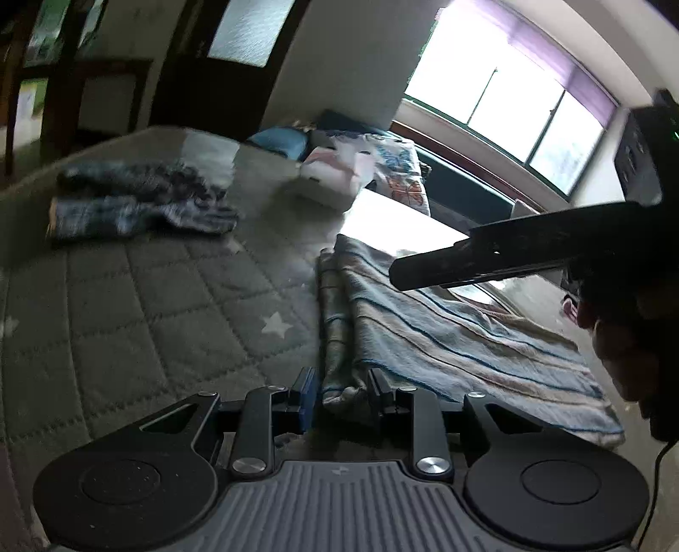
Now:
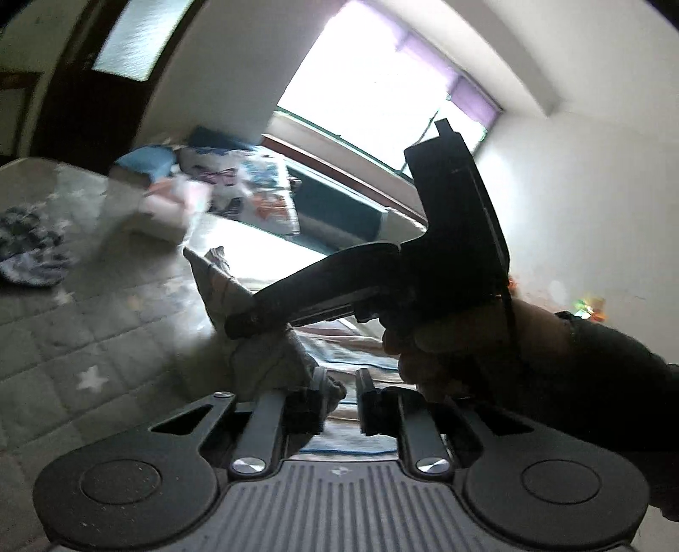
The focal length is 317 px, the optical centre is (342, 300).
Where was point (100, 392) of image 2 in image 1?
[285, 337]
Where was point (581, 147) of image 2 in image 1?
out of view
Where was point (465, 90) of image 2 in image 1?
[582, 82]
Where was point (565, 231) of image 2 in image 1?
out of view
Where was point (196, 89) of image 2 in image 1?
[320, 75]
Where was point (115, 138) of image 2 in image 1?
[240, 120]
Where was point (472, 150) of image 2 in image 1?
[593, 144]
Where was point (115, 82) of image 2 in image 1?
[233, 68]
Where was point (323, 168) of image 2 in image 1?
[452, 156]
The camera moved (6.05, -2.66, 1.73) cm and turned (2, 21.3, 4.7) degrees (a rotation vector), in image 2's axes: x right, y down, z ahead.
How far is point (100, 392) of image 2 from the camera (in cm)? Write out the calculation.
Same point in image 1: (285, 337)
Lens distortion: too large to triangulate
Depth by eye ~ 17.1 cm
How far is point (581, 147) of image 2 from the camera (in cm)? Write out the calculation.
Same point in image 1: out of view, so can't triangulate
Depth by eye ~ 184.5 cm
